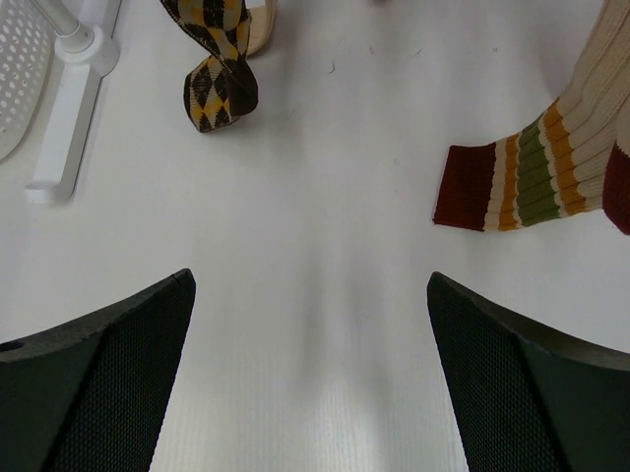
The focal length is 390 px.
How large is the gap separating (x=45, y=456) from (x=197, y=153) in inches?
12.97

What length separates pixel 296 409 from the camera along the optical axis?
11.20 inches

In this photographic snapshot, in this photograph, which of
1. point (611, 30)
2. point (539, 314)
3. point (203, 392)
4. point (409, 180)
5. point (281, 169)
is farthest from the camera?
point (281, 169)

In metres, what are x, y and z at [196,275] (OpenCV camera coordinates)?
(-0.104, 0.035, 0.332)

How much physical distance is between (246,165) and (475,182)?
20.1cm

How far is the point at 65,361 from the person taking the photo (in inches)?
2.94

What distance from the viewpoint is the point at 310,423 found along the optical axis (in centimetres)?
28.0

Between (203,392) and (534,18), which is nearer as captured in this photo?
(203,392)

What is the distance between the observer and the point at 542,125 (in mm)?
234

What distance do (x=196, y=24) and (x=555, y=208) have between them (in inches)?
9.61

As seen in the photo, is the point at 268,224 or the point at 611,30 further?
the point at 268,224

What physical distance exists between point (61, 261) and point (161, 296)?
12.09 inches

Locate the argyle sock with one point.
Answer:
[219, 88]

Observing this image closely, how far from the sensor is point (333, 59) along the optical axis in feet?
1.25

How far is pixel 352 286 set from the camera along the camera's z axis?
1.006 ft

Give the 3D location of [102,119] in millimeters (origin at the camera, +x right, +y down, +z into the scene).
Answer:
(-228, -124, 407)

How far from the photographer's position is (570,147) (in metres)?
0.21

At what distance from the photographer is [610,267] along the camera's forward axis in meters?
0.28

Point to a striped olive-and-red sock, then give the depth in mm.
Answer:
[527, 172], 258 mm
